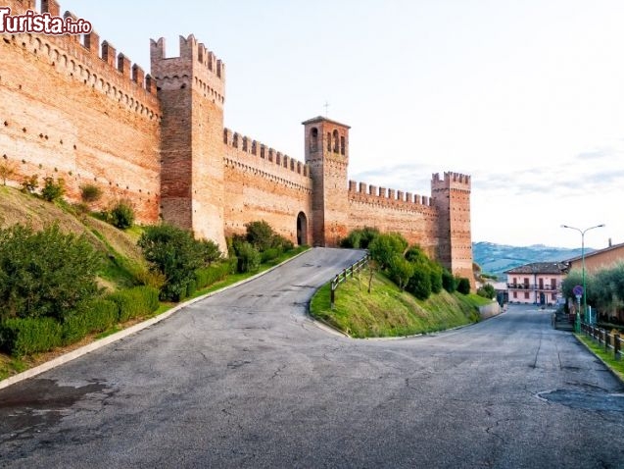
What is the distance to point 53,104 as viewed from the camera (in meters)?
21.5

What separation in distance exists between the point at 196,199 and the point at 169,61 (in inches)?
281

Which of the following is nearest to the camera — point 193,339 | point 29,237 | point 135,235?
point 29,237

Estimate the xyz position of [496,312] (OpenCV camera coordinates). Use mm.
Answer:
(19529, 8263, 61195)

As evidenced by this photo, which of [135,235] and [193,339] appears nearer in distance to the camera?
[193,339]

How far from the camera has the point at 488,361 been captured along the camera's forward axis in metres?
14.6

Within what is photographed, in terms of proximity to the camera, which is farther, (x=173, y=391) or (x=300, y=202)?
(x=300, y=202)

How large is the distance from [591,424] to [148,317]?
12857mm

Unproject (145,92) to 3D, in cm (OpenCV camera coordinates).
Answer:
(-812, -690, 2766)

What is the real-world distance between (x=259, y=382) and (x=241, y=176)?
88.9 ft

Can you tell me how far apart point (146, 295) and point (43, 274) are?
547cm

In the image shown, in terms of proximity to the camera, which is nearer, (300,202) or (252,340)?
(252,340)

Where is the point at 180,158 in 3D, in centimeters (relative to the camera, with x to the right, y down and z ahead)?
(-654, -378, 2831)

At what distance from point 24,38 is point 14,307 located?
40.9 ft

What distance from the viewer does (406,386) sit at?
35.2ft

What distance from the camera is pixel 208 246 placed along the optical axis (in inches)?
1035

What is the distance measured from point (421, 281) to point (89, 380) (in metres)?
27.7

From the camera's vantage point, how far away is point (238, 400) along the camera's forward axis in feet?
30.9

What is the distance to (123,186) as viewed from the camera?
2572 cm

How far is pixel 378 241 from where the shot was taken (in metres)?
35.4

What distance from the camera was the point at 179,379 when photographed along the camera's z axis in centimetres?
1106

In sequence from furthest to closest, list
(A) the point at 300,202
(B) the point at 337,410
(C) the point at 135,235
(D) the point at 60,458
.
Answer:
(A) the point at 300,202, (C) the point at 135,235, (B) the point at 337,410, (D) the point at 60,458

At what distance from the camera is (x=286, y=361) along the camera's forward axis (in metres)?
13.0
